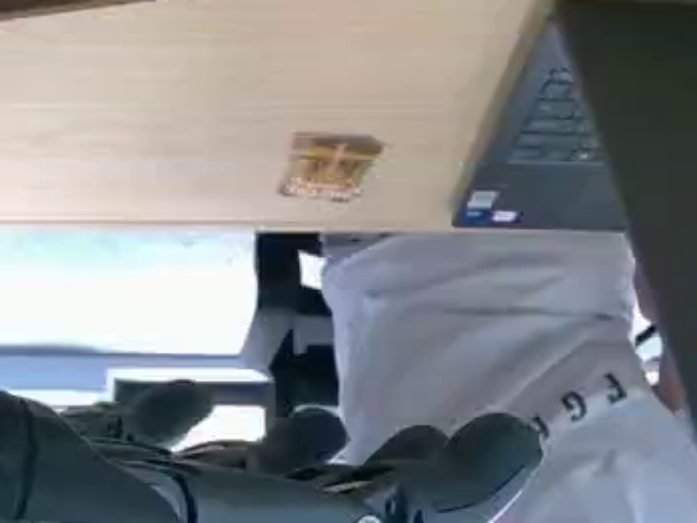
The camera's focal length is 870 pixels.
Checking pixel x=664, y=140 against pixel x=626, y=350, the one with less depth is pixel x=664, y=140.
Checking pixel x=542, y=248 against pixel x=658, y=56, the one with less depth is pixel x=658, y=56.
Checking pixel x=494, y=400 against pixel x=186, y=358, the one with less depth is pixel x=494, y=400.
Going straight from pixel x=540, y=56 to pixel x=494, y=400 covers 47.2 cm.
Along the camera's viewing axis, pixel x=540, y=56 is 45.8 cm out.
